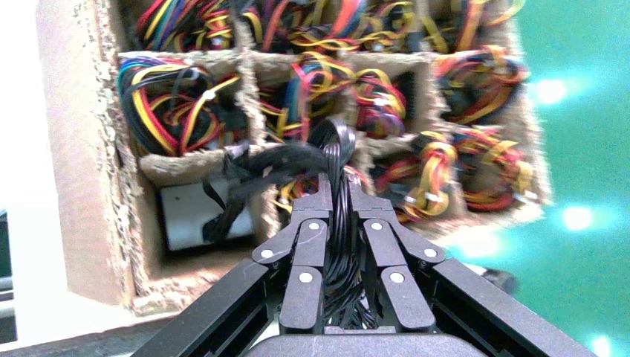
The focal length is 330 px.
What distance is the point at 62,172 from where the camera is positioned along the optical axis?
0.25m

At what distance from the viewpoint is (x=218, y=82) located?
0.26 metres

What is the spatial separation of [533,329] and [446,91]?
1.031 ft

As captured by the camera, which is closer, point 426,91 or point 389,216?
point 389,216

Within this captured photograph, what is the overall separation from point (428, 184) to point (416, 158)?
0.08 meters

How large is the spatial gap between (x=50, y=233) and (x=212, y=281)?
1.112ft

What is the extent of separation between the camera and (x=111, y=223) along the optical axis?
0.20m

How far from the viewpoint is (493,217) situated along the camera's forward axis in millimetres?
320

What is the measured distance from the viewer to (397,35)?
31.7 centimetres

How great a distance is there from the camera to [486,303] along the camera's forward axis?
3.07 inches

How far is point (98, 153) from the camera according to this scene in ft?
0.65

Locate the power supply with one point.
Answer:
(197,216)

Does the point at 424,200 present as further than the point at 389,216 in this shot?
Yes

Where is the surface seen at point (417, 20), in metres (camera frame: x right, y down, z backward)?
(0.100, -0.161, -0.320)

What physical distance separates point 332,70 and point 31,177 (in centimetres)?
42.3

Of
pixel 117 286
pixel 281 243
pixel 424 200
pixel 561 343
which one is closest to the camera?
pixel 561 343

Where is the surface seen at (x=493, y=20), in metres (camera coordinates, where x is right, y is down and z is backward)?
(0.187, -0.171, -0.340)

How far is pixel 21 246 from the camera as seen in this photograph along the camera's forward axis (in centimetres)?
41.8
